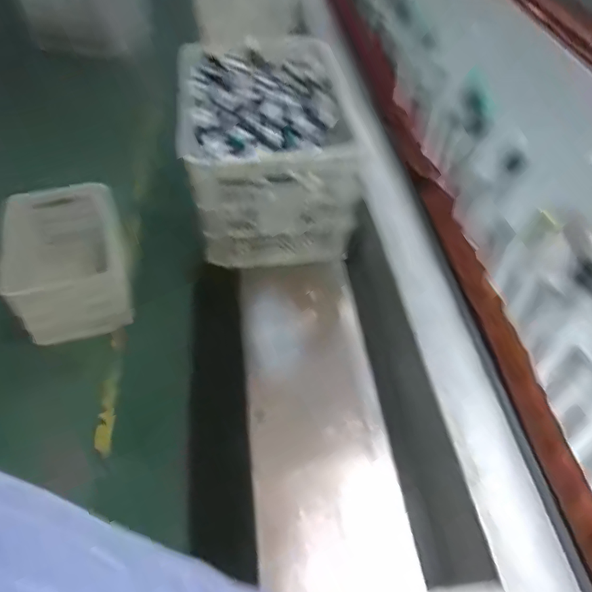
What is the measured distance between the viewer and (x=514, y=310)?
0.730 metres

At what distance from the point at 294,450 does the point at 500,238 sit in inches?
19.31

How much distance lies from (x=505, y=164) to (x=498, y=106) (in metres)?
0.477

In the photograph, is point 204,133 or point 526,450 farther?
point 204,133

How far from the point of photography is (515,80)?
3.505 feet

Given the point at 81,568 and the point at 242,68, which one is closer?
the point at 81,568

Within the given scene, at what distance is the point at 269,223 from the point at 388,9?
1.768 ft

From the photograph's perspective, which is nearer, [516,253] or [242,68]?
[516,253]

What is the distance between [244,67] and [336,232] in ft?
1.546

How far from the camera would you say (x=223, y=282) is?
1932mm

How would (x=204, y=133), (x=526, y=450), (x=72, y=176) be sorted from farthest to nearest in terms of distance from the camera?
(x=72, y=176) → (x=204, y=133) → (x=526, y=450)

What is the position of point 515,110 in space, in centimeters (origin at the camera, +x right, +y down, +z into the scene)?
(48.8, -41.4, 111.0)

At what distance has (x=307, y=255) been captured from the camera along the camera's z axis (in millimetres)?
1173

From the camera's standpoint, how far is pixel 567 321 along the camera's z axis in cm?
60.0

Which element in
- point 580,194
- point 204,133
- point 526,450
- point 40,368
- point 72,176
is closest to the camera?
point 526,450

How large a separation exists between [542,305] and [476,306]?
0.499 ft

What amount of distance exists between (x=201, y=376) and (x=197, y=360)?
8.5cm

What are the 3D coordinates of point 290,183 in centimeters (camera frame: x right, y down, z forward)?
(-1.2, -22.7, 100.1)

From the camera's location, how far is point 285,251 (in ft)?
3.780

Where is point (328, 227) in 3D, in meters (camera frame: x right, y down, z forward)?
(0.073, -0.150, 1.100)

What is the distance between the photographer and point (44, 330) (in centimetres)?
173.2

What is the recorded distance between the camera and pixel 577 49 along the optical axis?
1.163 meters

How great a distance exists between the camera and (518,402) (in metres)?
0.717
